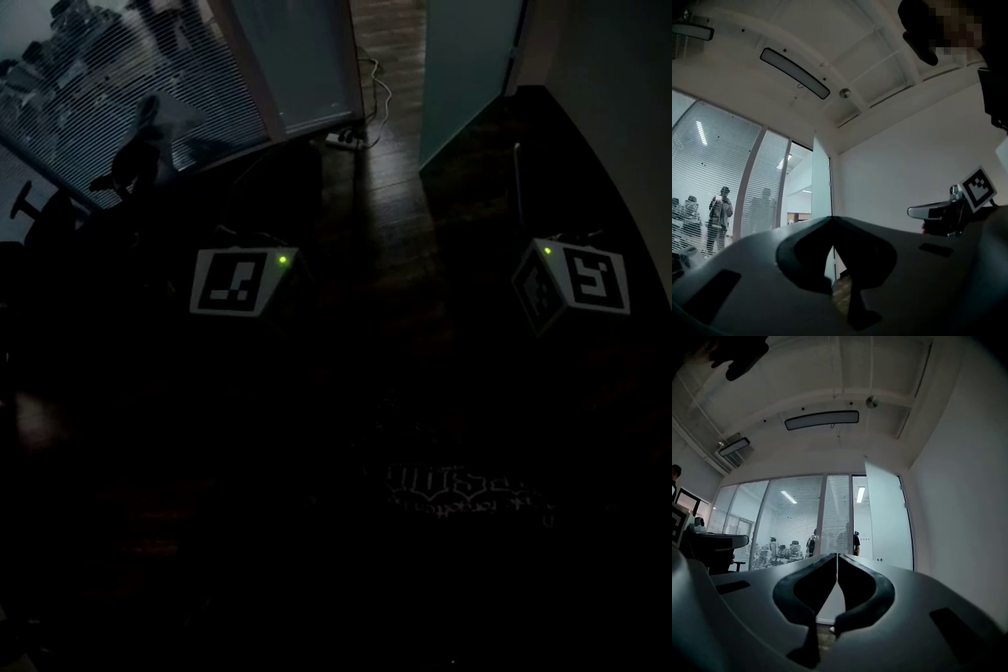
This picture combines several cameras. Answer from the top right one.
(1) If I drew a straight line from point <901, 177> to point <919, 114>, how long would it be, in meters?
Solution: approx. 1.170 meters
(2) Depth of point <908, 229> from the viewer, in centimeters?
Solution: approx. 106.1 centimeters
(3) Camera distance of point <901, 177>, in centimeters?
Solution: approx. 134.1 centimeters
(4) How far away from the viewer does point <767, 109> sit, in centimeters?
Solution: approx. 125.6 centimeters
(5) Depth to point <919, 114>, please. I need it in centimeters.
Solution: approx. 135.3 centimeters
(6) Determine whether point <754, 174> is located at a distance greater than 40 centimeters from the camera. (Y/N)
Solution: Y
